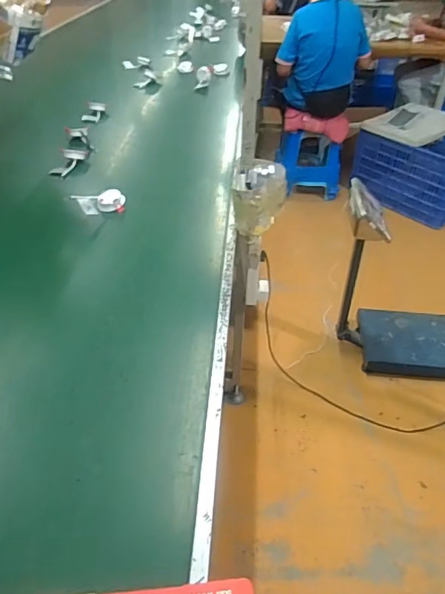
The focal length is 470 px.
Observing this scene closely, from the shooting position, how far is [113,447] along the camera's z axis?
71.4 centimetres

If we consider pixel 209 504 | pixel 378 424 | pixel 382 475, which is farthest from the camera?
pixel 378 424

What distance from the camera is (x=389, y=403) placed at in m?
1.61

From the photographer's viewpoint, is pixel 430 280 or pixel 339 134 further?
pixel 339 134

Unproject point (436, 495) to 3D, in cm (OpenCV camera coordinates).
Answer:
(62.7, 58.0, 136.4)

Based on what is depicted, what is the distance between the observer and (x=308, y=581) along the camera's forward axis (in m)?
1.21

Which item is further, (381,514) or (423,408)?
(423,408)

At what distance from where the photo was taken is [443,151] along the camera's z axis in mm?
2515

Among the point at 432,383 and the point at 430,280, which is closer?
the point at 432,383

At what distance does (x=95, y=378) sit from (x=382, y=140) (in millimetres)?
2314

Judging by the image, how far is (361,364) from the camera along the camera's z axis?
173.6 cm

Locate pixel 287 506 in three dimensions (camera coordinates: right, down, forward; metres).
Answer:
(0.188, 0.610, 1.358)

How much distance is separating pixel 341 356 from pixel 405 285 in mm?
775

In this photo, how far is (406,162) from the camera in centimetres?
251.1

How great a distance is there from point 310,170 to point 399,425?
65.62 inches

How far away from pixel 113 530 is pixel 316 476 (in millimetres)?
940

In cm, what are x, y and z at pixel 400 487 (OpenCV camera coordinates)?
(53.1, 56.7, 138.8)

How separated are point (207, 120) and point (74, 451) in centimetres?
187.5

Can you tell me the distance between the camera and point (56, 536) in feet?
2.04

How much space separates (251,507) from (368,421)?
500 mm

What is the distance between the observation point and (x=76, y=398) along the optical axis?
0.79 meters

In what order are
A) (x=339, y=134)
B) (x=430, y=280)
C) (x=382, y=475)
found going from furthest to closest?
(x=339, y=134)
(x=430, y=280)
(x=382, y=475)

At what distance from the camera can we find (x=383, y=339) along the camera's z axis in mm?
1756
